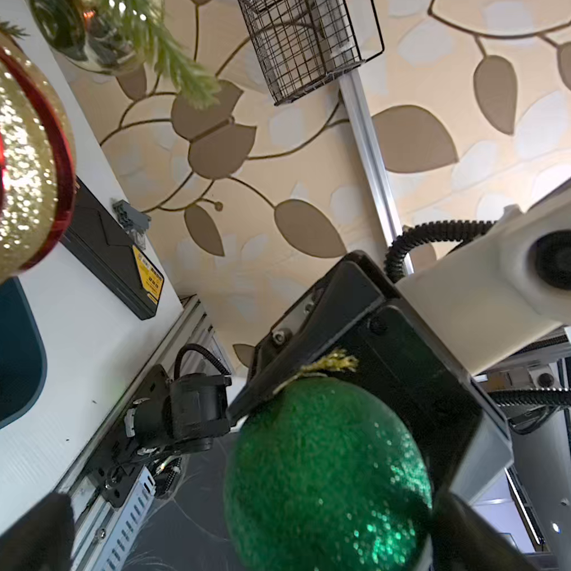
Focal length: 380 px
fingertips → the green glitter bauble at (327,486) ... 21 mm
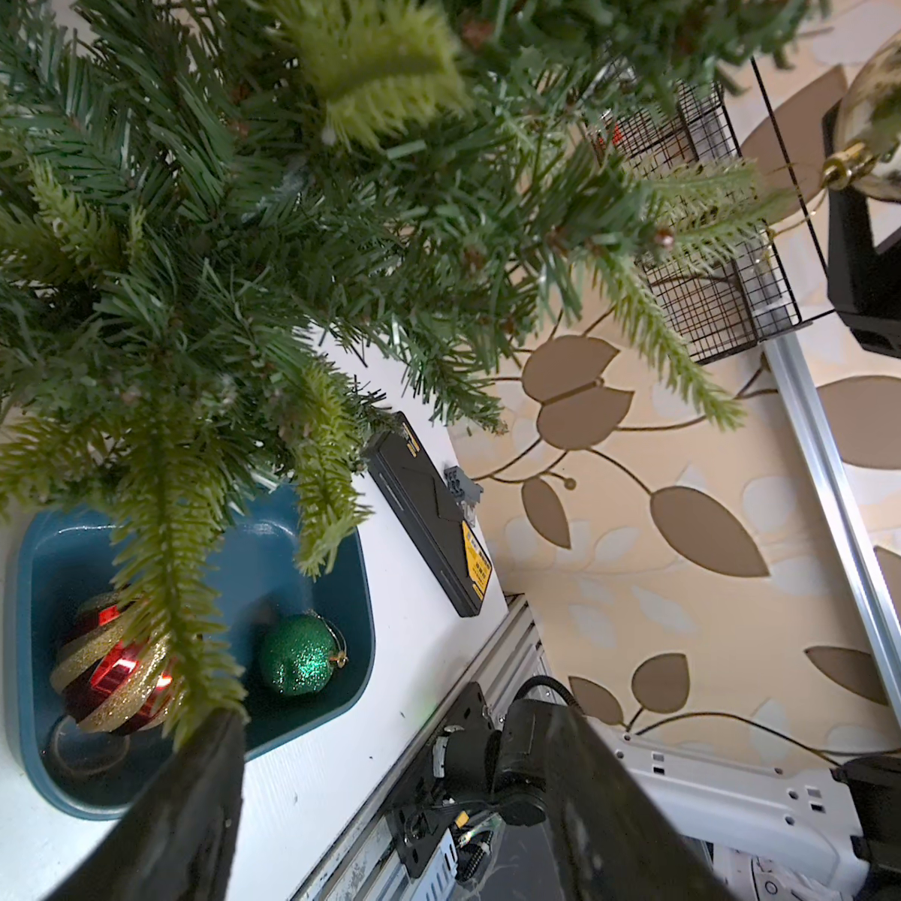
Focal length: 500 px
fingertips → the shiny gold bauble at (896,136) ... 250 mm
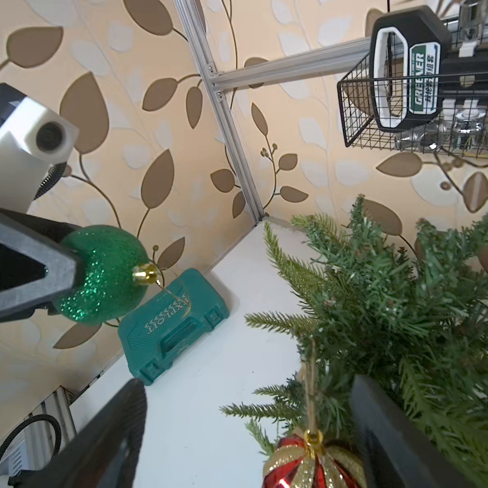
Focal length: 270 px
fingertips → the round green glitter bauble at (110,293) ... 84 mm
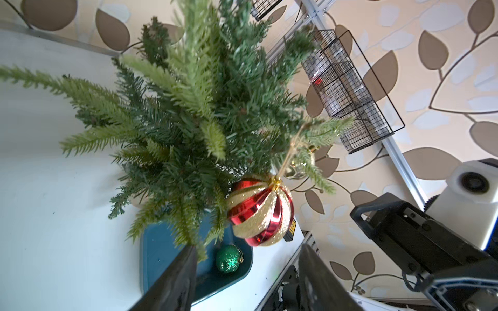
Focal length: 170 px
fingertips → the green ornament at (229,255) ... 348 mm
